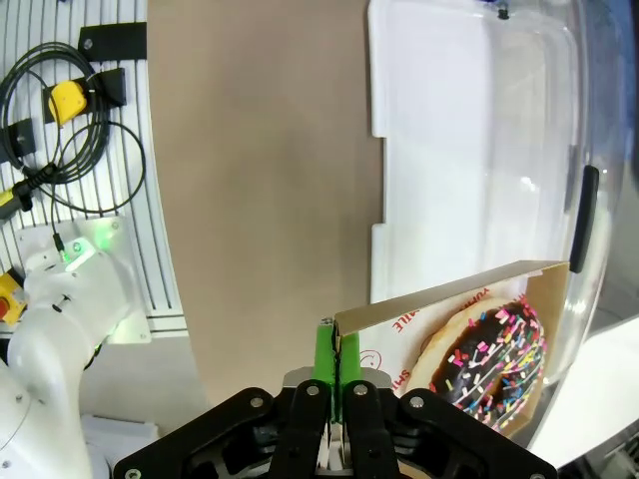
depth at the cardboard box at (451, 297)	0.16 m
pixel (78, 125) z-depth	0.45 m
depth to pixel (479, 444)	0.08 m
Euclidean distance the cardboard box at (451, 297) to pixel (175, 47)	0.36 m
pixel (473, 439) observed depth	0.08 m
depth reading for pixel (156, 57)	0.33 m
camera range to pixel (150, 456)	0.07 m
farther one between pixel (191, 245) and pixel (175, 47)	Pixel (191, 245)
